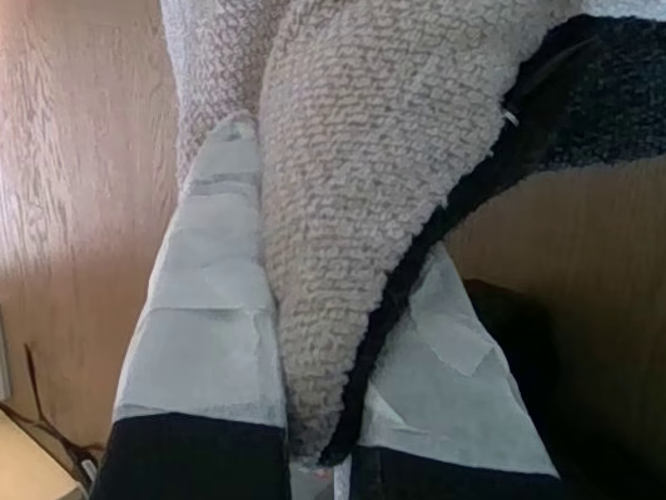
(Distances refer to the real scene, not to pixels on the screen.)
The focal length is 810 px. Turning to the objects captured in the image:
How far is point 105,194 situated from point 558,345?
69.4 centimetres

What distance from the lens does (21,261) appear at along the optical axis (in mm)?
1430

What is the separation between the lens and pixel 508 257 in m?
0.722

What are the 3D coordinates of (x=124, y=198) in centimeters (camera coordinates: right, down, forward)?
(-29.9, -7.3, 111.7)

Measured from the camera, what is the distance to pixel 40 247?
136.0 centimetres

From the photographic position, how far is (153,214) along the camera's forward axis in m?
1.069

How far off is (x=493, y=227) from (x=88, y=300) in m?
0.780

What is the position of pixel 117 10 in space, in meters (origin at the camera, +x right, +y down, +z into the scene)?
(-0.281, -0.310, 1.000)

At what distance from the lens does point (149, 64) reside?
0.983 metres

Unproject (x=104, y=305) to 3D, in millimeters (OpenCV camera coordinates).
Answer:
(-365, 88, 1250)

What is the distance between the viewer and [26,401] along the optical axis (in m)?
1.591

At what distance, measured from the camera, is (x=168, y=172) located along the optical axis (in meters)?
1.017

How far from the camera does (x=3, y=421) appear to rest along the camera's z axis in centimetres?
163.0

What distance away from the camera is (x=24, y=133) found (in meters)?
1.277
